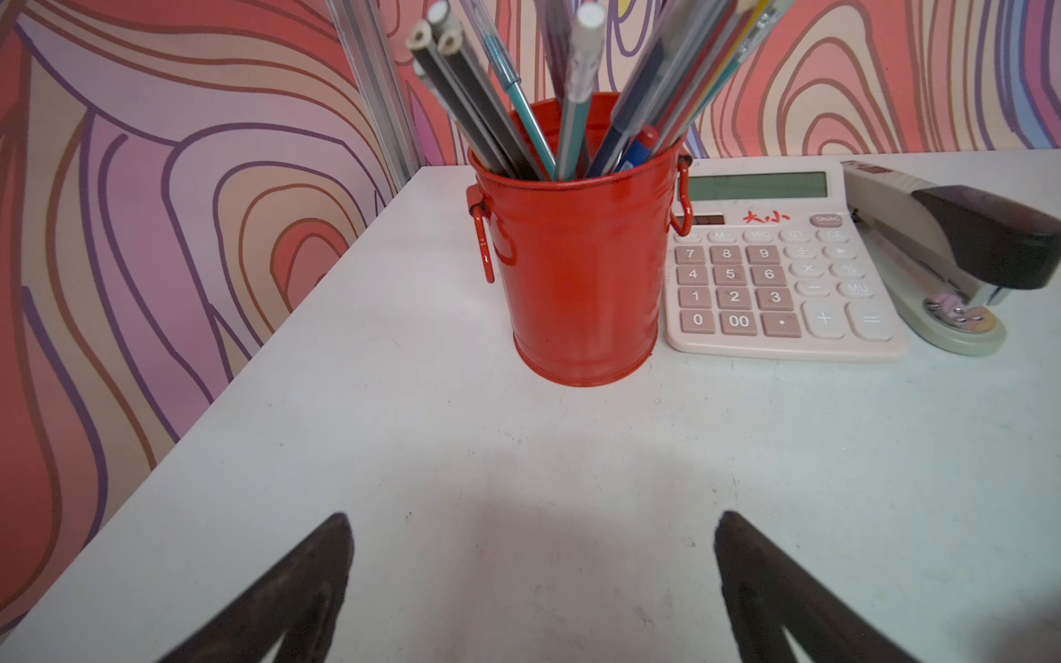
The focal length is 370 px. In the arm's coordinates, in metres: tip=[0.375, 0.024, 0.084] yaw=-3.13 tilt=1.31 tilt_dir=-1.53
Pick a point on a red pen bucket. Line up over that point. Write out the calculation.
Red pen bucket: at (578, 258)
Spot straight below the gripper: (550, 614)
Offset right in the image ≈ 0.021 m
Offset up in the image ≈ 0.096 m
Image right, in the arm's axes = (cos(yaw), sin(yaw)) = (cos(-3.13), sin(-3.13)) = (-1.000, -0.012)
Image up, in the arm's axes = (-sin(yaw), cos(yaw)) = (0.012, -1.000)
Move = offset right × image right + offset up × image up = 0.021 × (-1.000, -0.012) + 0.096 × (0.012, -1.000) = (-0.020, -0.096) m
New position = tip + move = (0.375, 0.024) + (-0.020, -0.096) = (0.355, -0.072) m
Length of the move = √((-0.020)² + (-0.096)²) = 0.098 m
Already lined up (within 0.02 m)? 0.098 ≥ 0.02, so no
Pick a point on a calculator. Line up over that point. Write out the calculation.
Calculator: at (775, 269)
Spot straight below the gripper: (550, 614)
Offset right in the image ≈ 0.143 m
Offset up in the image ≈ 0.150 m
Image right, in the arm's axes = (cos(yaw), sin(yaw)) = (cos(-3.13), sin(-3.13)) = (-1.000, -0.012)
Image up, in the arm's axes = (-sin(yaw), cos(yaw)) = (0.012, -1.000)
Move = offset right × image right + offset up × image up = 0.143 × (-1.000, -0.012) + 0.150 × (0.012, -1.000) = (-0.141, -0.152) m
New position = tip + move = (0.375, 0.024) + (-0.141, -0.152) = (0.234, -0.128) m
Length of the move = √((-0.141)² + (-0.152)²) = 0.207 m
Already lined up (within 0.02 m)? 0.207 ≥ 0.02, so no
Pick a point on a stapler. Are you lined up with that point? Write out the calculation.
Stapler: at (946, 258)
Spot straight below the gripper: (550, 614)
Offset right in the image ≈ 0.216 m
Offset up in the image ≈ 0.130 m
Image right, in the arm's axes = (cos(yaw), sin(yaw)) = (cos(-3.13), sin(-3.13)) = (-1.000, -0.012)
Image up, in the arm's axes = (-sin(yaw), cos(yaw)) = (0.012, -1.000)
Move = offset right × image right + offset up × image up = 0.216 × (-1.000, -0.012) + 0.130 × (0.012, -1.000) = (-0.214, -0.133) m
New position = tip + move = (0.375, 0.024) + (-0.214, -0.133) = (0.161, -0.109) m
Length of the move = √((-0.214)² + (-0.133)²) = 0.252 m
Lined up (within 0.02 m)? 0.252 ≥ 0.02, so no
